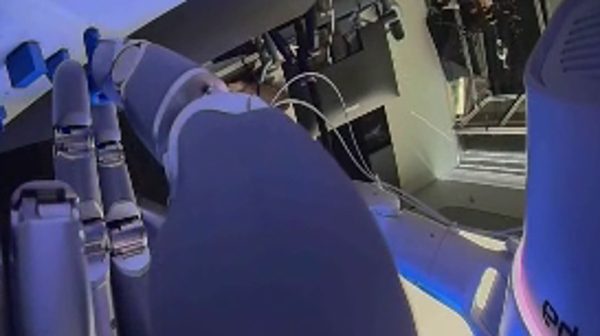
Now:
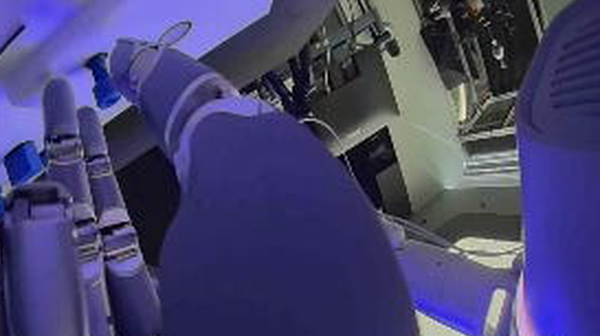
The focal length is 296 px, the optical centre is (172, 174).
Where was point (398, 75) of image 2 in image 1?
[400, 58]
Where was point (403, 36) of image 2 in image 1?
[408, 20]
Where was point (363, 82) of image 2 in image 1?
[365, 58]
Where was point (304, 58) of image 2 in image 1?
[309, 21]
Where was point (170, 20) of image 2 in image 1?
out of view
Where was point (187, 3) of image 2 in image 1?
out of view
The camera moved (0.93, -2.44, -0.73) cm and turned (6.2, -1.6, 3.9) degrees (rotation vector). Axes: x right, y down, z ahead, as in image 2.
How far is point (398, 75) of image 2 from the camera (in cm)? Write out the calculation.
Same point in image 1: (400, 58)
Lens distortion: too large to triangulate
Depth ≈ 240.7 cm
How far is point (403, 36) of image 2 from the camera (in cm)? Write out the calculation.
Same point in image 1: (408, 20)
Lens distortion: too large to triangulate
Depth ≈ 228.9 cm
